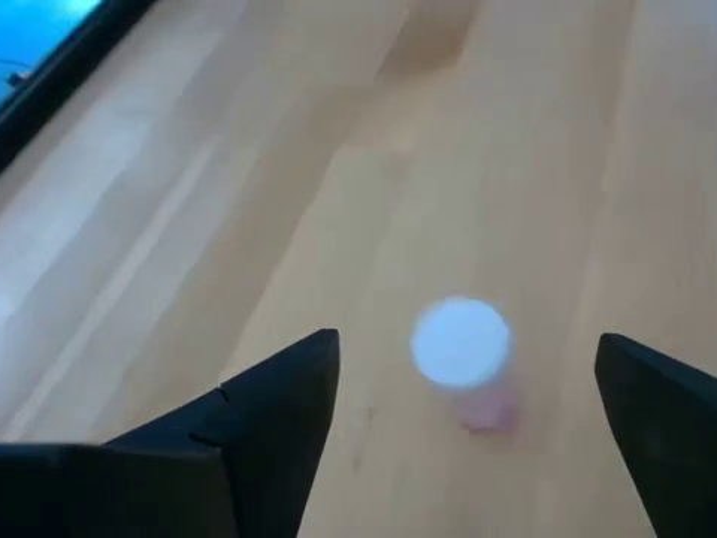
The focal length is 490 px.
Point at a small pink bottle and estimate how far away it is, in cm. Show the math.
Pixel: (462, 331)
Opposite edges: (417, 368), (508, 361)
Span in the image = √((508 − 417)² + (368 − 361)²) = 91 px
True span ≈ 2.4 cm
Distance from the camera = focal length × true span ÷ span in the image = 490 × 2.4 ÷ 91 = 12.9 cm
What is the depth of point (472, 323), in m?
0.133
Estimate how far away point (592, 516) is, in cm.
15.8
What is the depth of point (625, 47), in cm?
26.5
